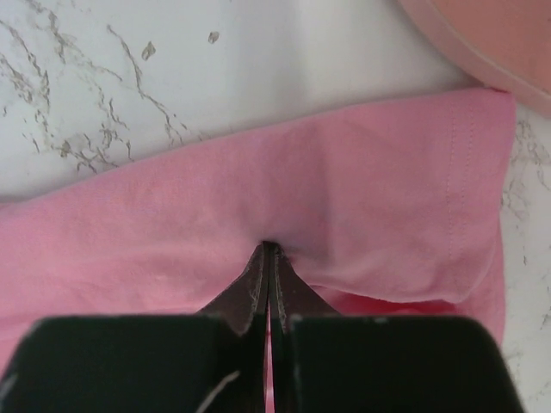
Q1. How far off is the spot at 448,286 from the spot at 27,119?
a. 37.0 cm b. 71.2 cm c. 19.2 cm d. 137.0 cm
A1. c.

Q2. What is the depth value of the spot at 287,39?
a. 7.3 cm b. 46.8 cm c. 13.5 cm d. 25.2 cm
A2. c.

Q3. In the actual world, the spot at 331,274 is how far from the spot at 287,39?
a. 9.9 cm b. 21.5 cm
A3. a.

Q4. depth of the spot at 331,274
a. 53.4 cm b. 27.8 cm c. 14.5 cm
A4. c.

